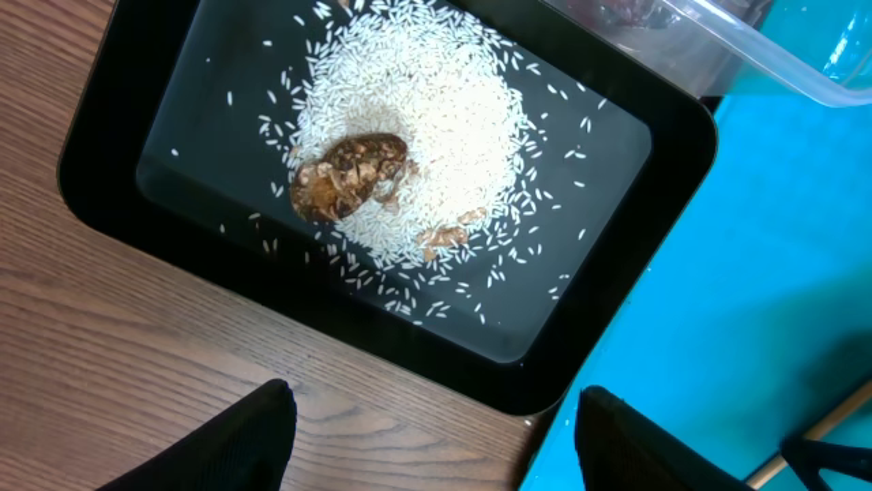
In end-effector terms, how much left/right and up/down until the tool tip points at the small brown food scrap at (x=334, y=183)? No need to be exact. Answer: Left: 5 cm and up: 0 cm
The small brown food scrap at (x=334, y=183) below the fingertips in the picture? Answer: No
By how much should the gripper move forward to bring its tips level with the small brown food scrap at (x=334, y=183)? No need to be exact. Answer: 14 cm
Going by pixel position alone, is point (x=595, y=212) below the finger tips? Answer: No
